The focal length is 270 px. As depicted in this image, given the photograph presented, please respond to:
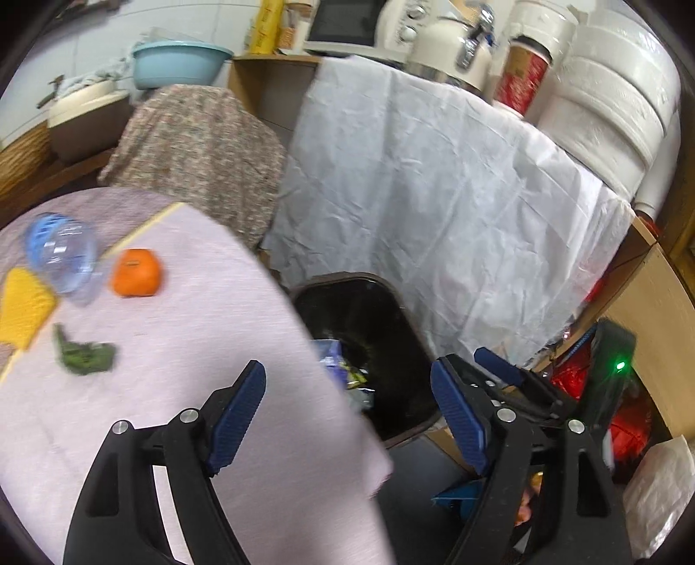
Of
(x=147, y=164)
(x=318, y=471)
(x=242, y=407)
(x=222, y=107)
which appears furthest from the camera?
(x=222, y=107)

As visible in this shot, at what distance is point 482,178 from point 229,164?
2.225 feet

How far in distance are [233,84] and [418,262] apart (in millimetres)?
1094

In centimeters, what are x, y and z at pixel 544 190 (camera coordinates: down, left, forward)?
(-15.2, -29.5, 30.0)

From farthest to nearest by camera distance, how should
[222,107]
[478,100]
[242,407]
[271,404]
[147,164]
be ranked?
[222,107] → [147,164] → [478,100] → [271,404] → [242,407]

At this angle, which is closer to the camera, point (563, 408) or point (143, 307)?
point (563, 408)

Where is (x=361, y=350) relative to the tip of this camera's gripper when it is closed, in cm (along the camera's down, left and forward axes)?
(10.4, -2.9, 48.7)

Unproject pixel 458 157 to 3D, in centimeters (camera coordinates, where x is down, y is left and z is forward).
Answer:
(-22.4, -18.2, 37.8)

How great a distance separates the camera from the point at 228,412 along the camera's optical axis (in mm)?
74

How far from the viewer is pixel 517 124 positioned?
0.302 meters

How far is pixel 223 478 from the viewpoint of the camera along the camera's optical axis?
118mm

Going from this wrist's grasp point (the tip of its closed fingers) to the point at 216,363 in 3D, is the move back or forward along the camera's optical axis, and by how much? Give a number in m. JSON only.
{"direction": "forward", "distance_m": 0.038}

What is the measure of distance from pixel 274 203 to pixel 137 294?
2.662 ft

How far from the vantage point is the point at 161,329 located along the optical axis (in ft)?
0.556

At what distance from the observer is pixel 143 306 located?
0.578 ft

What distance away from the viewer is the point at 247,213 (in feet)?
2.779

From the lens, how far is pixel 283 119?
2.983ft

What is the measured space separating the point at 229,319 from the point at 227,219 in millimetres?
716

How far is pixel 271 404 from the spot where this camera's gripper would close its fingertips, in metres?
0.072

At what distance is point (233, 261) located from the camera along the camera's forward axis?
235 millimetres

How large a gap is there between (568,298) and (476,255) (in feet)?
0.585

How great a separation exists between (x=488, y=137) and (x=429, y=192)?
0.489 feet

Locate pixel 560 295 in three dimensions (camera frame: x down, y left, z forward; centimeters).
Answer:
(0.6, -33.5, 32.6)

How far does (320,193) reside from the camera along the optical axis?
0.611 meters

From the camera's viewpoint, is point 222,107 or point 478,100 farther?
point 222,107

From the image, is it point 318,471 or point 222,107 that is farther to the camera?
point 222,107

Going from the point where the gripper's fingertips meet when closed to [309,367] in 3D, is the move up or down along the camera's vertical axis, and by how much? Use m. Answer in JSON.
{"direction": "down", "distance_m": 0.020}
